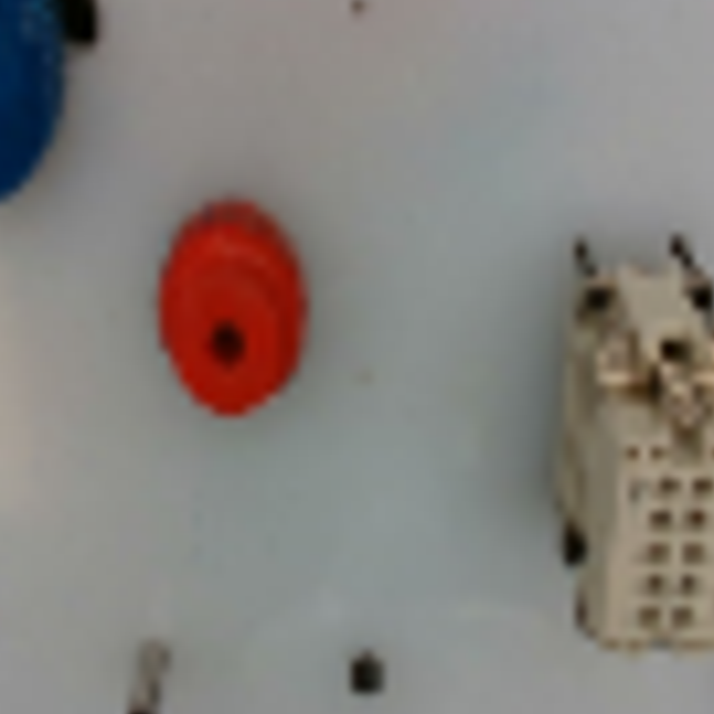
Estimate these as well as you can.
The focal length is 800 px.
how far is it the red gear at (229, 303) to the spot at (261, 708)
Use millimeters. 212mm
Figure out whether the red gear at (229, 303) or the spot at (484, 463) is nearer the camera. The red gear at (229, 303)
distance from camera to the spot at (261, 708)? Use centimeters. 36.7cm
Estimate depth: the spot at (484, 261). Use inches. 11.6in
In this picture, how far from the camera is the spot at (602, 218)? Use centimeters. 28.9cm
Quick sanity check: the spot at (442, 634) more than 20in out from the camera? No
